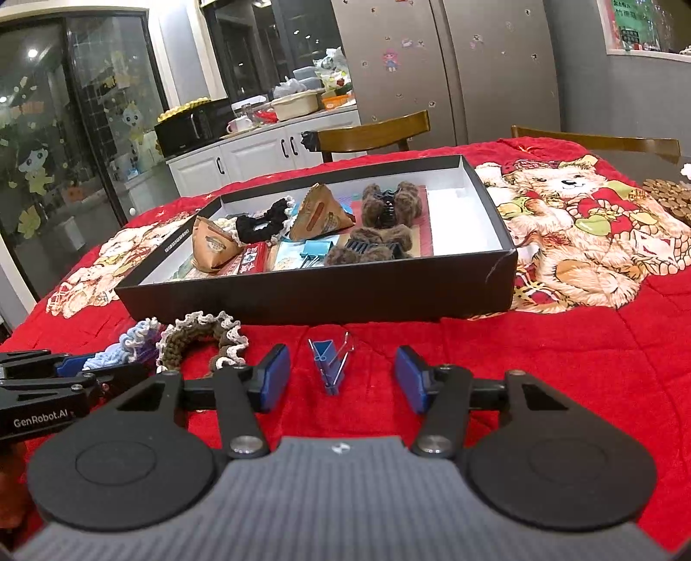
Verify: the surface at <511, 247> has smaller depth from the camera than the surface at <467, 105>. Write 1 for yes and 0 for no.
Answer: 1
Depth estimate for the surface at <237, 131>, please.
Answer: It's 1.849m away.
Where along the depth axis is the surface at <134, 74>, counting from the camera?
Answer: Looks like 1.616m.
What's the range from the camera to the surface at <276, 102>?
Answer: I'd say 1.674m.
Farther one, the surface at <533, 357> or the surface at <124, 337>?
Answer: My answer is the surface at <124, 337>.
